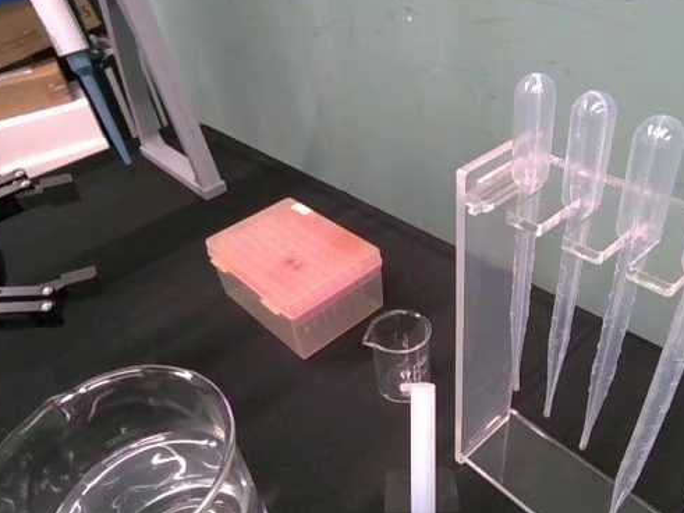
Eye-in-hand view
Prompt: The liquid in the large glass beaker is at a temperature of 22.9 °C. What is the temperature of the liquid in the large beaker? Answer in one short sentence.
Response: The liquid in the large beaker is at 22.9 °C.

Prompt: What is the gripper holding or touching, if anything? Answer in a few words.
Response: Nothing that can be seen

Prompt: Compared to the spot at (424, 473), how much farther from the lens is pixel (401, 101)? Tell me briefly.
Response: The gap is 69.4 cm.

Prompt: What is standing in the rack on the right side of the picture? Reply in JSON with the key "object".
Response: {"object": "plastic transfer pipettes"}

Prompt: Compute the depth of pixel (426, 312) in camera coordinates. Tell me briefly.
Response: That's 41.6 cm.

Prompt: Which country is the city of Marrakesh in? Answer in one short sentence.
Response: Marrakesh is in Morocco.

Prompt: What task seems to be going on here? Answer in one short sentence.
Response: It looks like a robot is working with lab equipment on a bench, though the exact task isn't clear.

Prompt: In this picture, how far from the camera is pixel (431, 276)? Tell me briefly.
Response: Maybe 44.9 cm.

